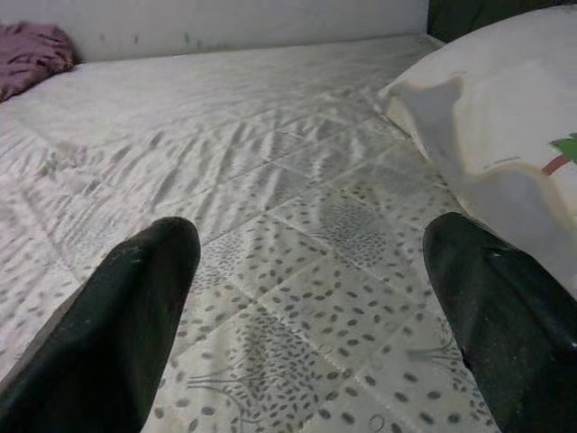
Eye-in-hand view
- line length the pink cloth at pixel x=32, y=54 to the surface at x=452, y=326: 147.3 cm
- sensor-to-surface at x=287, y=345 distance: 27.6 cm
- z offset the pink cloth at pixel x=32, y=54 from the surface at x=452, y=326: 106.9 cm
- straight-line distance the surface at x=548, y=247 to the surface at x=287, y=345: 19.1 cm
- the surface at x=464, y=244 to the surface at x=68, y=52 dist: 153.2 cm
